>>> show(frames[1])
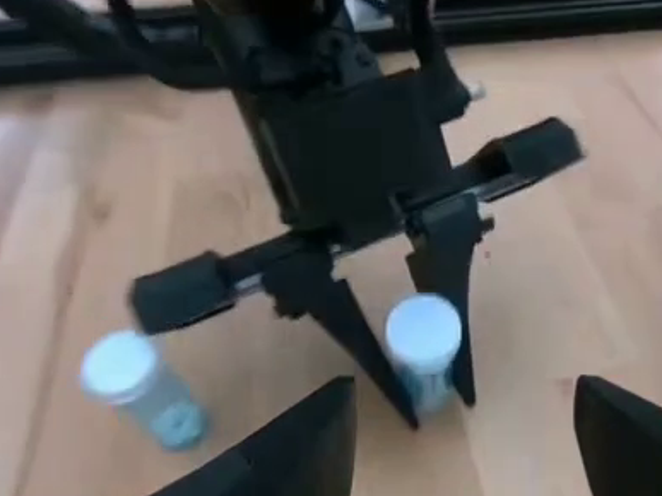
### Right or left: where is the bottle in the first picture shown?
left

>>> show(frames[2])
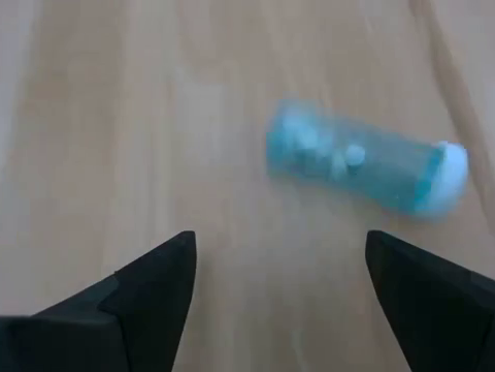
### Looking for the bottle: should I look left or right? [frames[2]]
right

